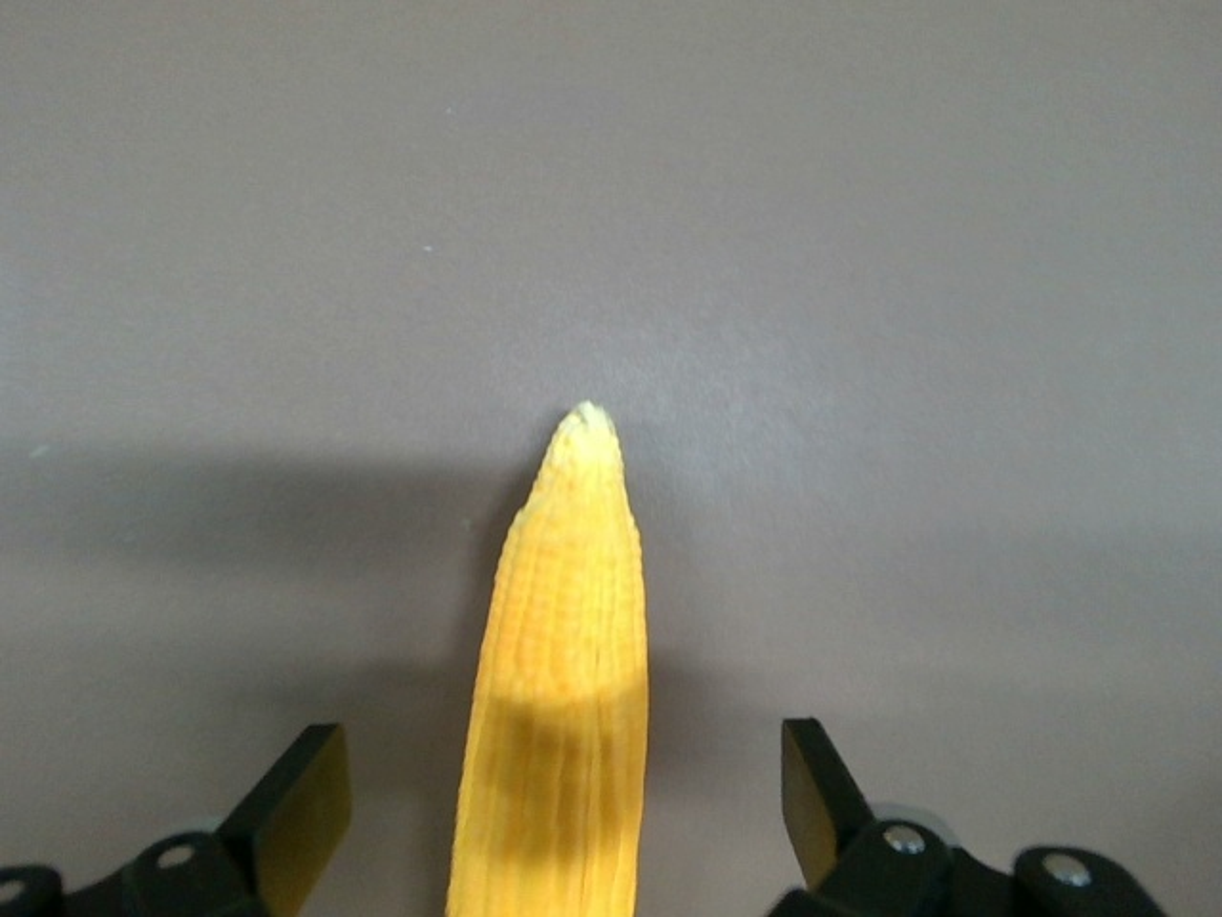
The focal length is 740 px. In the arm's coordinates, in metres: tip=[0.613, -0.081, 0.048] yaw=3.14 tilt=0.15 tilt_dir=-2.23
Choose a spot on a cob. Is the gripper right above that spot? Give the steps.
Cob: at (564, 650)
Spot straight below the gripper: (565, 715)
Error right in the image ≈ 0.000 m
Error up in the image ≈ 0.015 m
Image right, in the arm's axes = (cos(yaw), sin(yaw)) = (cos(3.14), sin(3.14)) = (-1.000, 0.002)
Image up, in the arm's axes = (-sin(yaw), cos(yaw)) = (-0.002, -1.000)
Move = error right × image right + error up × image up = 0.000 × (-1.000, 0.002) + 0.015 × (-0.002, -1.000) = (0.000, -0.015) m
Goal = tip + move = (0.613, -0.081) + (0.000, -0.015) = (0.613, -0.096) m
Distance to move = √(0.000² + (-0.015)²) = 0.015 m
Lined up (within 0.02 m)? 0.015 < 0.02, so yes
